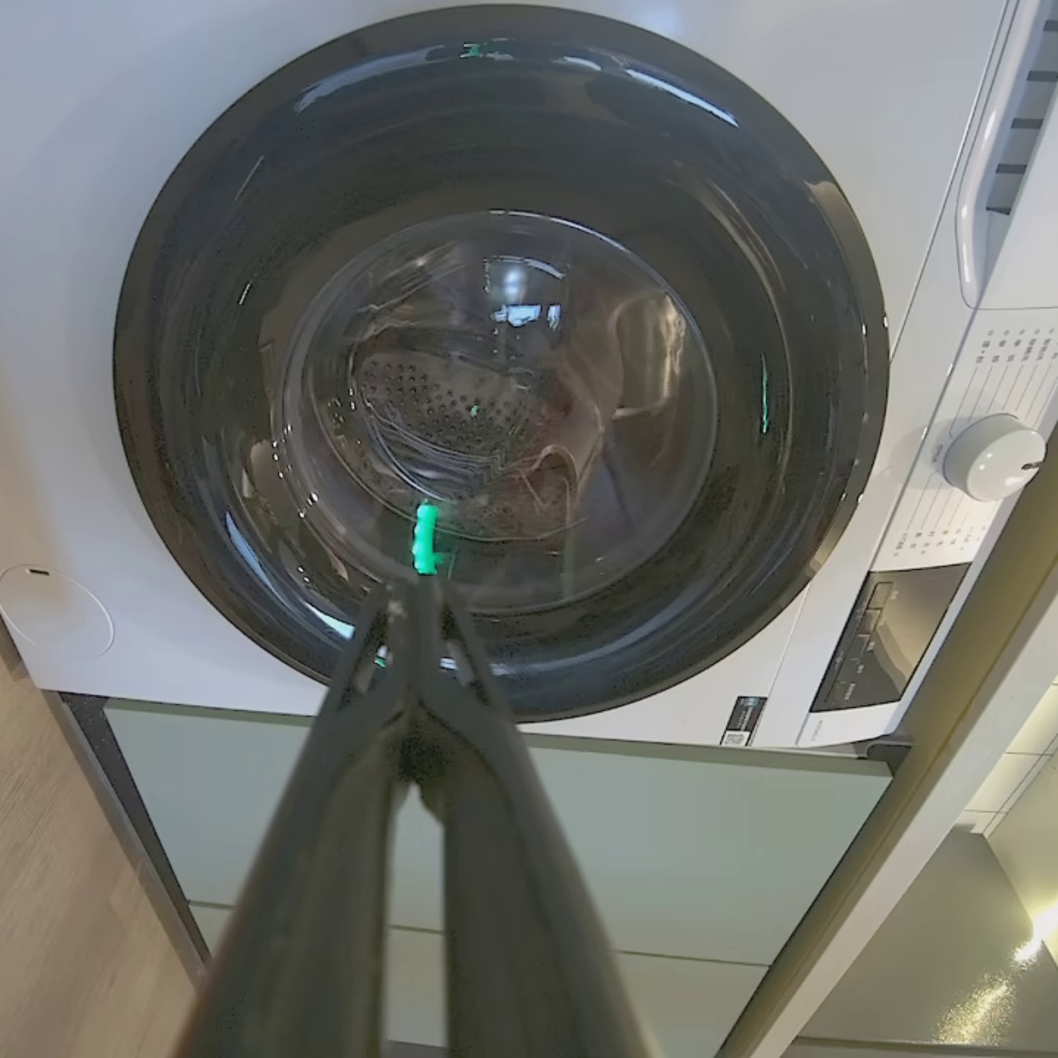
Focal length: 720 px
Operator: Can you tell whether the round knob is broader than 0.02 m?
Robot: Yes.
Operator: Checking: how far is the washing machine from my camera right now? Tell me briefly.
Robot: Roughly 0.425 m.
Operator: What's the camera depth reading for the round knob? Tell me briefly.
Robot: About 0.422 m.
